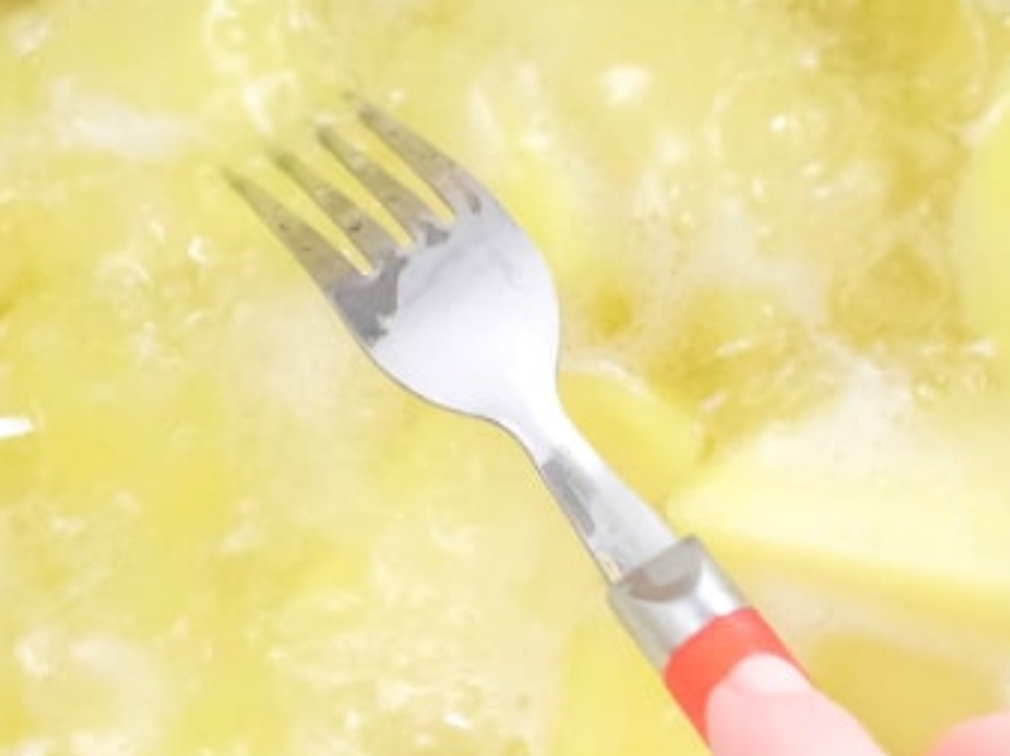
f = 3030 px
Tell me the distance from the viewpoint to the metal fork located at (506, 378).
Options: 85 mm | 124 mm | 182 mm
182 mm
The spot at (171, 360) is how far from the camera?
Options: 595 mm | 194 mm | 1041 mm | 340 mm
194 mm
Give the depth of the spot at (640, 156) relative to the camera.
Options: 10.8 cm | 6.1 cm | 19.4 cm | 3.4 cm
19.4 cm
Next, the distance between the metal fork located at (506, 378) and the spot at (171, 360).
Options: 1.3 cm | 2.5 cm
2.5 cm
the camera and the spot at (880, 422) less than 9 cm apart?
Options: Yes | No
No
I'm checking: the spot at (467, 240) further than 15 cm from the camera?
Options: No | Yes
Yes
